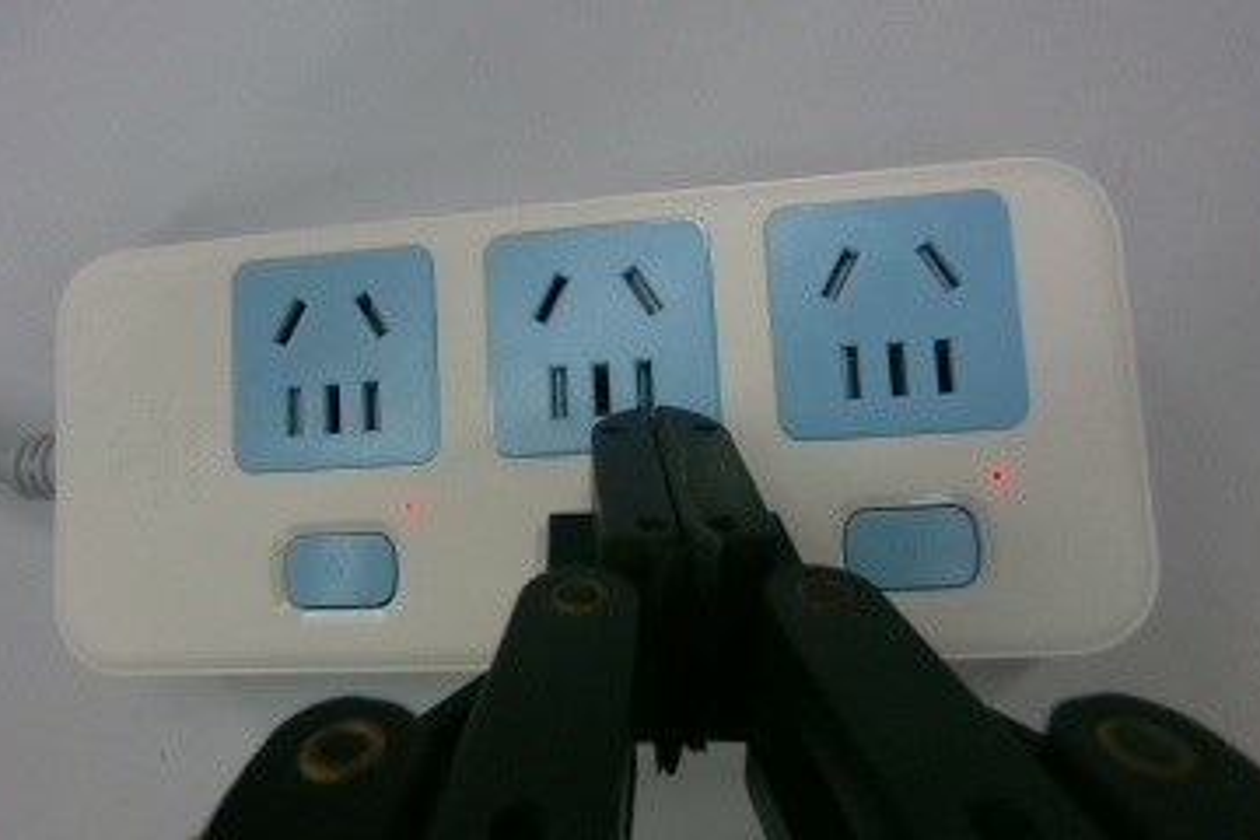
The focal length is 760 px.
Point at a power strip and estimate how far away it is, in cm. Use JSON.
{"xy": [341, 386], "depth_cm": 11.7}
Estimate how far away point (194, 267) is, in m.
0.123
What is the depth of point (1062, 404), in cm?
10.4
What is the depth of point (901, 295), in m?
0.107
